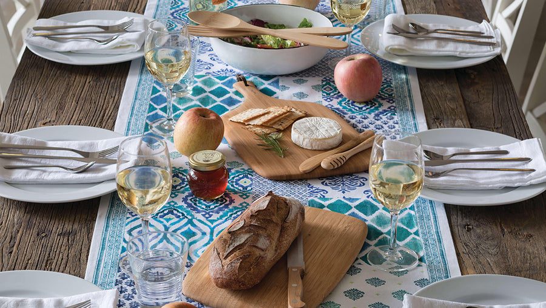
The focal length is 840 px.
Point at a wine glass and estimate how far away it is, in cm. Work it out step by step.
Position in the image: (395, 191)
Opposite edges: (392, 270), (398, 132)
Size in the image = sqrt((398 - 392)**2 + (270 - 132)**2) = 138 px
Actual size ~ 19.0 cm
Depth = focal length * actual size / size in the image = 840 * 19.0 / 138 = 115.7 cm
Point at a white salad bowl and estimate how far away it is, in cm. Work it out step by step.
Position in the image: (272, 55)
Opposite edges: (215, 50), (331, 26)
Size in the image = sqrt((331 - 215)**2 + (50 - 26)**2) = 118 px
Actual size ~ 22.5 cm
Depth = focal length * actual size / size in the image = 840 * 22.5 / 118 = 160.2 cm
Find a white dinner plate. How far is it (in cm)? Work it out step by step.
Position in the image: (420, 61)
Opposite edges: (360, 38), (495, 55)
Size in the image = sqrt((495 - 360)**2 + (55 - 38)**2) = 136 px
Actual size ~ 26.5 cm
Depth = focal length * actual size / size in the image = 840 * 26.5 / 136 = 163.7 cm
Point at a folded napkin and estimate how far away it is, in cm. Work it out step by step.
Position in the image: (436, 44)
Opposite edges: (381, 36), (500, 44)
Size in the image = sqrt((500 - 381)**2 + (44 - 36)**2) = 119 px
Actual size ~ 23.1 cm
Depth = focal length * actual size / size in the image = 840 * 23.1 / 119 = 163.1 cm
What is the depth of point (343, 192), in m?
1.321
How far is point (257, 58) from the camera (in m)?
1.555
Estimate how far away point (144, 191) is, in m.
1.143
